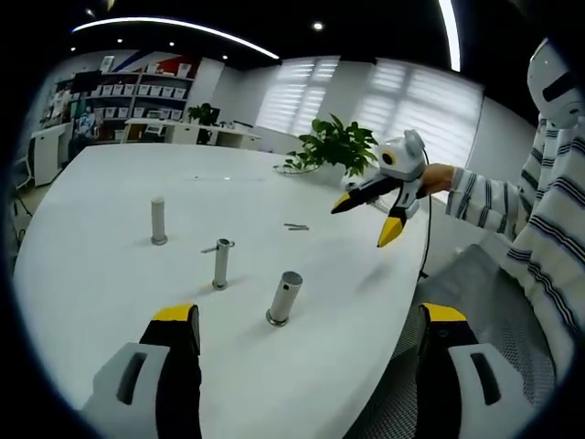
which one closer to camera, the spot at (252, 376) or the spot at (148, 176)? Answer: spot at (252, 376)
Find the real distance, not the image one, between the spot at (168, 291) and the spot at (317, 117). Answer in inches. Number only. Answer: 132.3
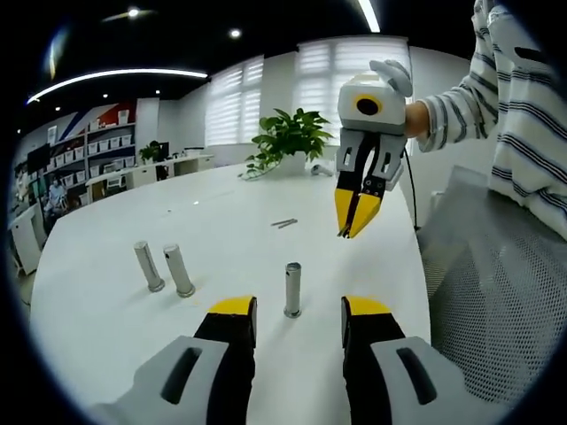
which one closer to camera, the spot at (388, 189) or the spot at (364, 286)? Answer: spot at (388, 189)
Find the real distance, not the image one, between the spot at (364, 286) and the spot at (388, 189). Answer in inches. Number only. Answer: 5.0
